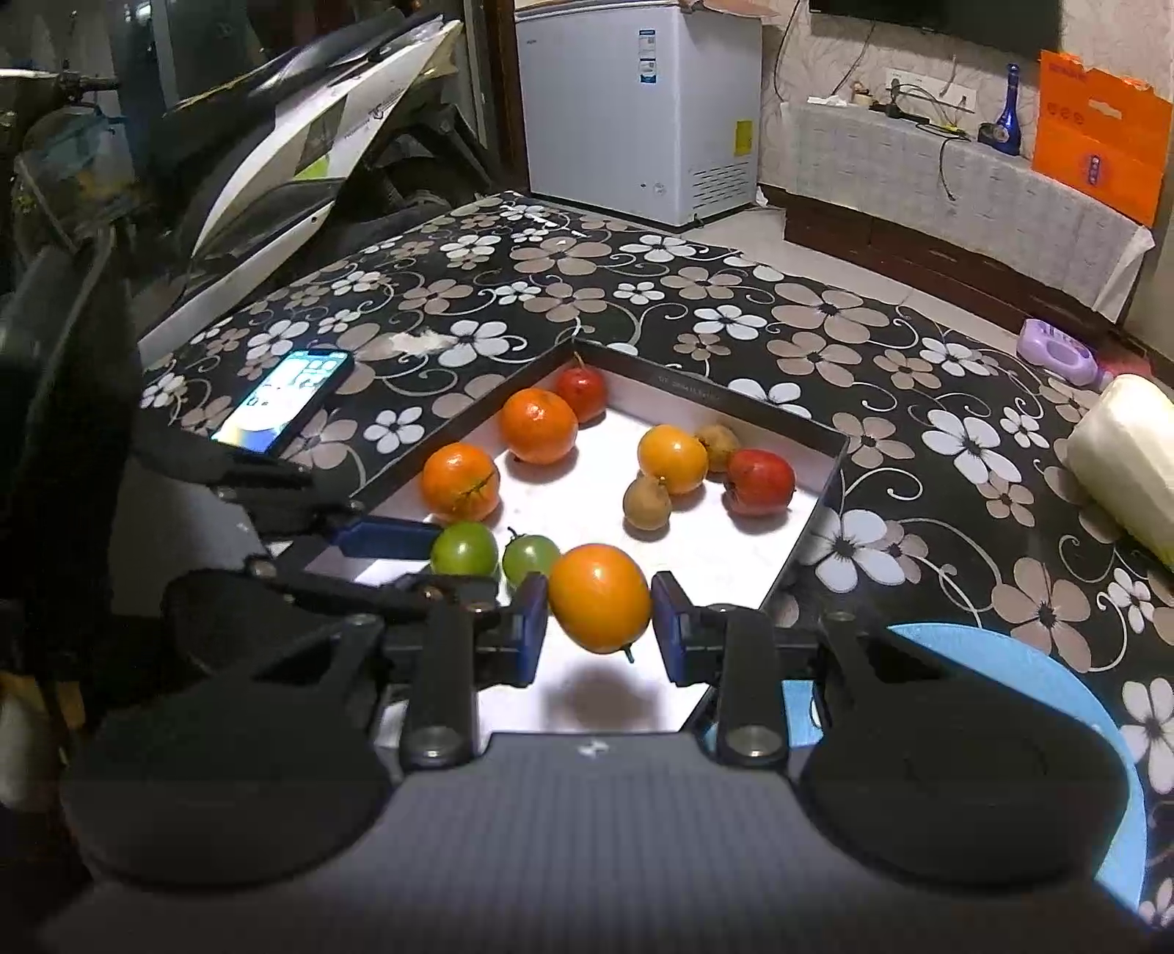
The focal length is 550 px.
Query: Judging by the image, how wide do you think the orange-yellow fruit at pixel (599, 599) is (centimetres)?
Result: Maybe 2.6 cm.
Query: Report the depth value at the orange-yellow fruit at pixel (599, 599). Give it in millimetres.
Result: 136 mm or so.
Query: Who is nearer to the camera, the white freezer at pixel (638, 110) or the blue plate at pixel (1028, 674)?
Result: The blue plate, I think.
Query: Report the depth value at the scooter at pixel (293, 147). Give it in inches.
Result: Somewhere near 32.7 in.
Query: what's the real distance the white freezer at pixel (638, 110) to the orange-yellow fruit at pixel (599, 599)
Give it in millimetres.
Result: My estimate is 1882 mm.
